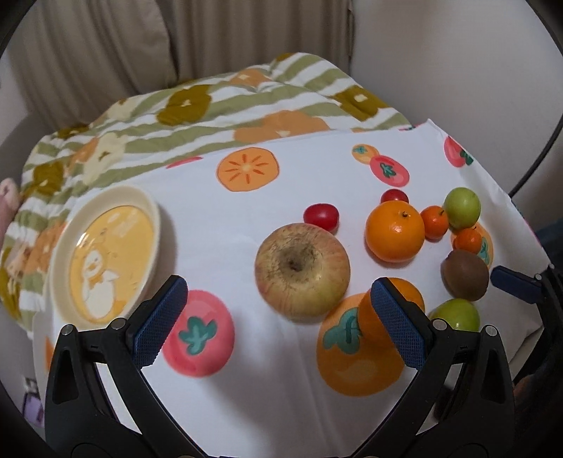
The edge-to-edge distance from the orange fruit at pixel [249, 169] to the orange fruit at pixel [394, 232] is 127 mm.
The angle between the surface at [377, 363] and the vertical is 89°.
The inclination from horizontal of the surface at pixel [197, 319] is 0°.
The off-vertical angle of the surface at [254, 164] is 89°.
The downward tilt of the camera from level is 59°.
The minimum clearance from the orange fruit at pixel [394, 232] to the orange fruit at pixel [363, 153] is 112 mm.
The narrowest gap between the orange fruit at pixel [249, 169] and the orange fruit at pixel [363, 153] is 110 mm.
